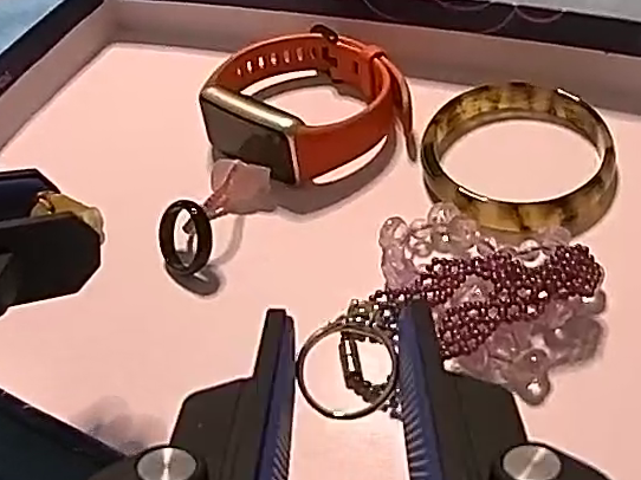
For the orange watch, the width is 0.069 metres.
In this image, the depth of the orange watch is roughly 0.229 metres.
